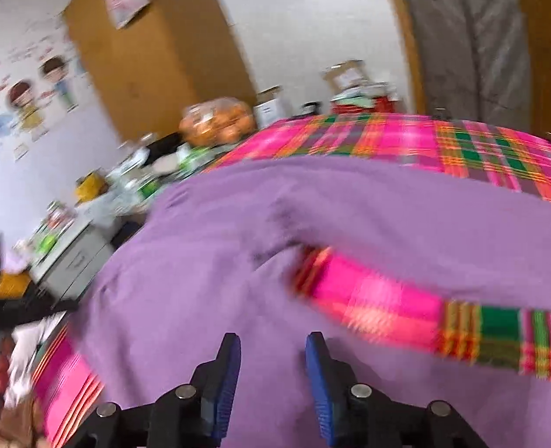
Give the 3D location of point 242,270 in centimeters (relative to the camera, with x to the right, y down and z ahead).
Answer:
(-2.9, 4.0, 23.0)

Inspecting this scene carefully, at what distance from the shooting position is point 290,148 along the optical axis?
1.547 ft

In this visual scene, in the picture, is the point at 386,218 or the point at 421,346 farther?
the point at 386,218

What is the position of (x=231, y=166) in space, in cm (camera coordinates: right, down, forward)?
(-6.8, -9.2, 41.4)

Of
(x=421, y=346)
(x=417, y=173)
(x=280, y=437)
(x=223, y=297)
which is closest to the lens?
(x=280, y=437)

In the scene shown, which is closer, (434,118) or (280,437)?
(280,437)

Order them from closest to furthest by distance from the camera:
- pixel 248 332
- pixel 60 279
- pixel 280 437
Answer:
pixel 280 437 < pixel 248 332 < pixel 60 279

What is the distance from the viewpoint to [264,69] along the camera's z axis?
4.966 ft

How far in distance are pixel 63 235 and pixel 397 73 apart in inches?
76.09

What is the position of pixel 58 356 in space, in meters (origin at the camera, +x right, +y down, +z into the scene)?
(-0.288, 0.158, 0.232)

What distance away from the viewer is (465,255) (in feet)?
0.58

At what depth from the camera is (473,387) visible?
9.7cm

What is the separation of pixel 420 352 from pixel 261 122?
1.65 metres

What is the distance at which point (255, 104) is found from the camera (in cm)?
163.2

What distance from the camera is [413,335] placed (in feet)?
0.49

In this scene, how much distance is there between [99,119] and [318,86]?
4.735 ft

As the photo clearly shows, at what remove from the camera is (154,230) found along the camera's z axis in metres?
0.35

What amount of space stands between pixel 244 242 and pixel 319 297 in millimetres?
95

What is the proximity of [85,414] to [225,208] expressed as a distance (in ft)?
0.94

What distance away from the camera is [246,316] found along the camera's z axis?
0.19 meters

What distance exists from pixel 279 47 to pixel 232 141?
2.734ft

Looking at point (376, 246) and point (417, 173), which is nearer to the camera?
point (376, 246)

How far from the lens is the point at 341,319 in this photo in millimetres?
178
